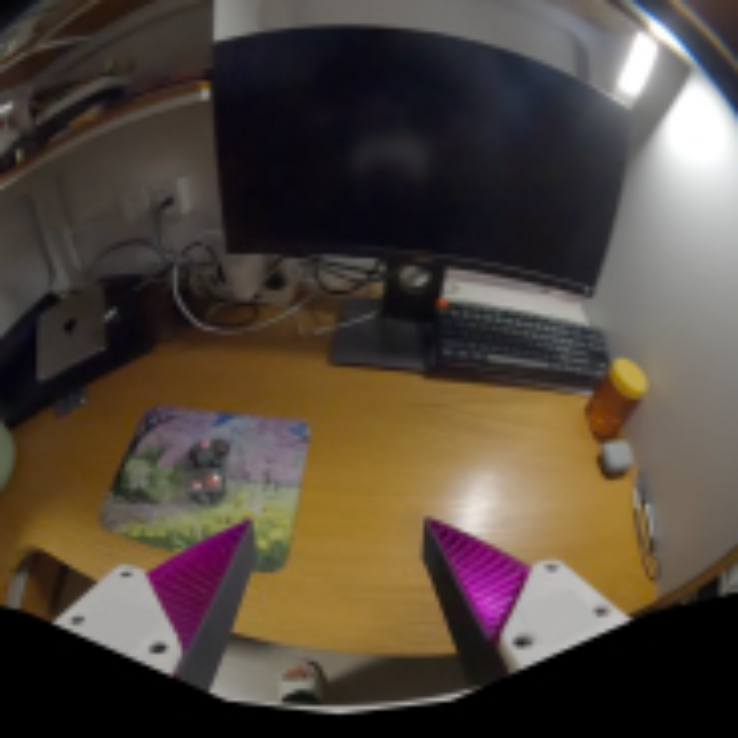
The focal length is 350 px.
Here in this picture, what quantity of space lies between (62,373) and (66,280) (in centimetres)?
47.5

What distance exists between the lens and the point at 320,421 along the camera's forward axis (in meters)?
0.490

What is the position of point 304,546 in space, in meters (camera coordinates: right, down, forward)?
(-0.070, 0.200, 0.359)

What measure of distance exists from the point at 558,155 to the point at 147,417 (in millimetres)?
696

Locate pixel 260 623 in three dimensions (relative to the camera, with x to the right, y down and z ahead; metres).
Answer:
(-0.110, 0.266, 0.287)

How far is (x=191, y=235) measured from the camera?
0.695 m

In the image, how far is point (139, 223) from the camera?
0.660 metres

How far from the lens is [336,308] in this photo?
2.249ft

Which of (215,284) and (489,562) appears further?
(215,284)

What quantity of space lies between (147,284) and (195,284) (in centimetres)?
15.3

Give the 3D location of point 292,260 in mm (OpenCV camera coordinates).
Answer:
(-153, -225, 689)

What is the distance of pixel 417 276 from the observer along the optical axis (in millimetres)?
636

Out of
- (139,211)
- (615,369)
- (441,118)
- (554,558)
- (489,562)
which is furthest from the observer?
(139,211)

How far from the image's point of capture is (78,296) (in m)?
0.587

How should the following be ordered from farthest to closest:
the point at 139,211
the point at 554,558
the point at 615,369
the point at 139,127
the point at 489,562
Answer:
the point at 139,211 > the point at 139,127 > the point at 615,369 > the point at 554,558 > the point at 489,562

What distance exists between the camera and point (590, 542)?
0.368 m

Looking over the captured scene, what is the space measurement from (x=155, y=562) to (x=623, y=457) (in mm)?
678

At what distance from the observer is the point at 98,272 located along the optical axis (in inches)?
28.80

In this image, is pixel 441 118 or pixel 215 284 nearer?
pixel 441 118

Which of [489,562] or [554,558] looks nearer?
[489,562]

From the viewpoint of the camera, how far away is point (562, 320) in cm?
60.2

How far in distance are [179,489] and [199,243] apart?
0.496 metres

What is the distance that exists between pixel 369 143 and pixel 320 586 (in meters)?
0.511
